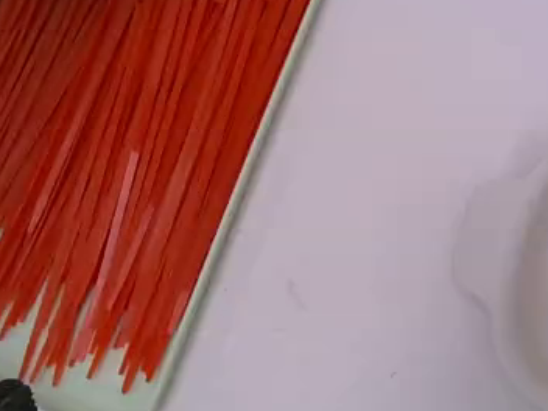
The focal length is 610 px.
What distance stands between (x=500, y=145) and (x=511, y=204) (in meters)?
0.062

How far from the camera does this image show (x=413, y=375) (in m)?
0.324

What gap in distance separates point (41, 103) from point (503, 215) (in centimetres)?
32.8

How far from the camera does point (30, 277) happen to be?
0.419 metres

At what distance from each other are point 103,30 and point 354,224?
233 millimetres

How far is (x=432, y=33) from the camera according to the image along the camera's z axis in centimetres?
36.5

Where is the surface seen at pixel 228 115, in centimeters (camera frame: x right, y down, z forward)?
(-2.8, -5.7, 38.8)

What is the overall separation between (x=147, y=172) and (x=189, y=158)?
31mm

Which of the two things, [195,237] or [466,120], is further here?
[195,237]

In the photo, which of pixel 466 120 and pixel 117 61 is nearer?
pixel 466 120

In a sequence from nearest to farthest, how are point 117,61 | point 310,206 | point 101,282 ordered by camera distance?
point 310,206 → point 101,282 → point 117,61

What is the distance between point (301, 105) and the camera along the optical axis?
0.384 meters

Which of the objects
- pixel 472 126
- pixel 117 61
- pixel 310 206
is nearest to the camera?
pixel 472 126

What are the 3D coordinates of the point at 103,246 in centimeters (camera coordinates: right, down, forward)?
(-10.8, 2.6, 40.1)

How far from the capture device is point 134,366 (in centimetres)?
37.5

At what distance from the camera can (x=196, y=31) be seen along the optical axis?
1.336 ft

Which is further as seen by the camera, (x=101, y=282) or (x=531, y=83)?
(x=101, y=282)

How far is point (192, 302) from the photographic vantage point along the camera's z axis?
0.370 meters

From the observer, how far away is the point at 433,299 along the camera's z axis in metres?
0.329

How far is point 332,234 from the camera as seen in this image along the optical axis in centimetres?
35.8

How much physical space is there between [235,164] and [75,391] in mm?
171

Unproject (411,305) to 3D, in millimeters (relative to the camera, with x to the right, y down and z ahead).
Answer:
(76, 55, 333)

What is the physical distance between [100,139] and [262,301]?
0.521 ft
